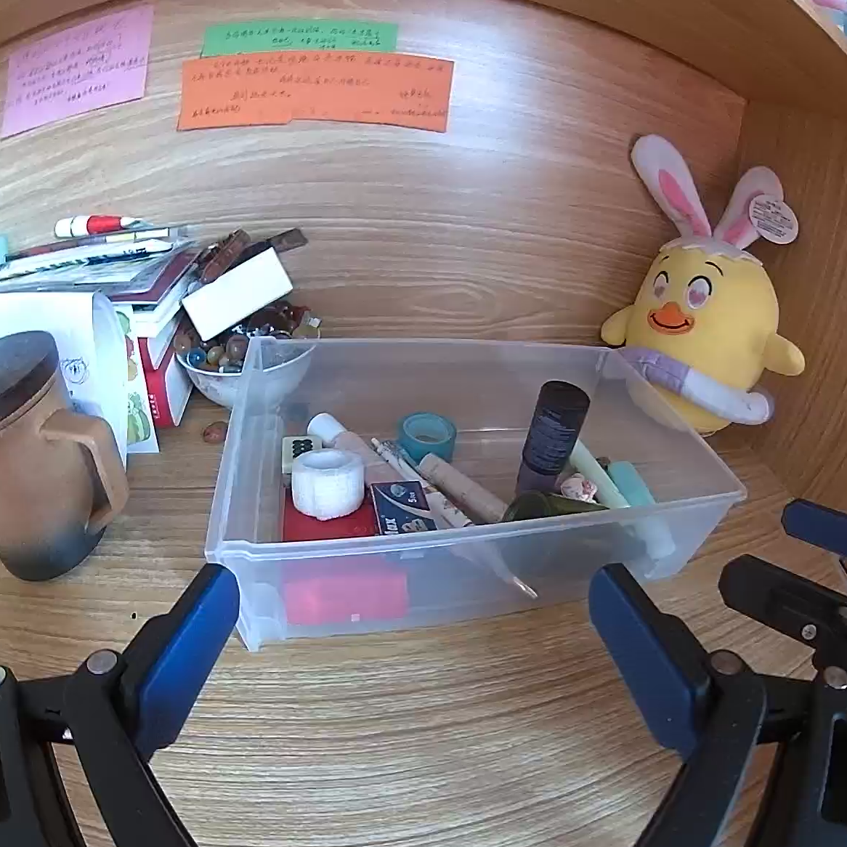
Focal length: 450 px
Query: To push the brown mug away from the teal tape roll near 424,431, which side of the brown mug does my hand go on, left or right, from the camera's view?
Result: right
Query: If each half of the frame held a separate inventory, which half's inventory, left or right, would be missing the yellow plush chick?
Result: left
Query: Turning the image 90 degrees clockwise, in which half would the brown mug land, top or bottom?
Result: top
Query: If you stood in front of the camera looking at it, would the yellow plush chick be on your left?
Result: yes
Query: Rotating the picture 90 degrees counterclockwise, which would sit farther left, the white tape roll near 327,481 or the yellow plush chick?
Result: the yellow plush chick
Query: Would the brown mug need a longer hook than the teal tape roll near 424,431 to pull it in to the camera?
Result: no
